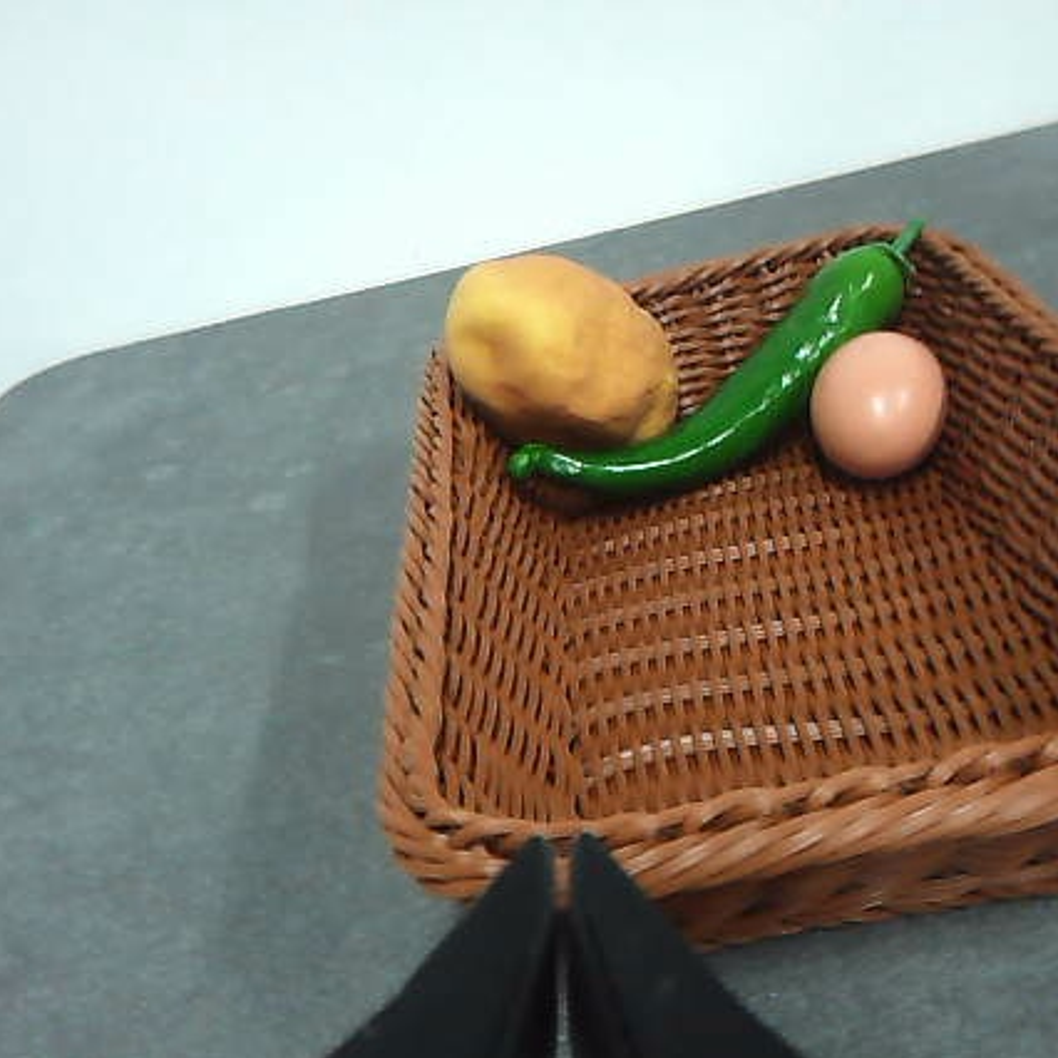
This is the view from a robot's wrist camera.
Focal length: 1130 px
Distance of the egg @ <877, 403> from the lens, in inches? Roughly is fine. ~14 in.
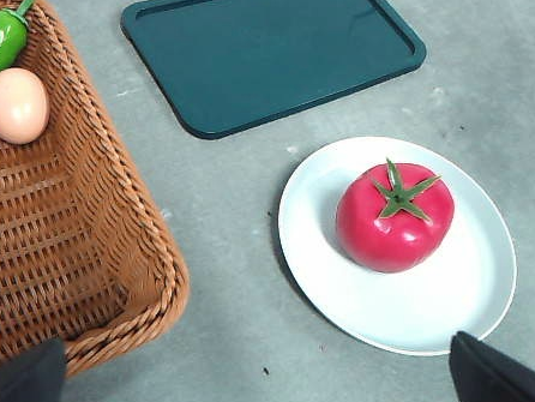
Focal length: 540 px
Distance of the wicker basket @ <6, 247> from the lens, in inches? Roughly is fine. ~14 in.
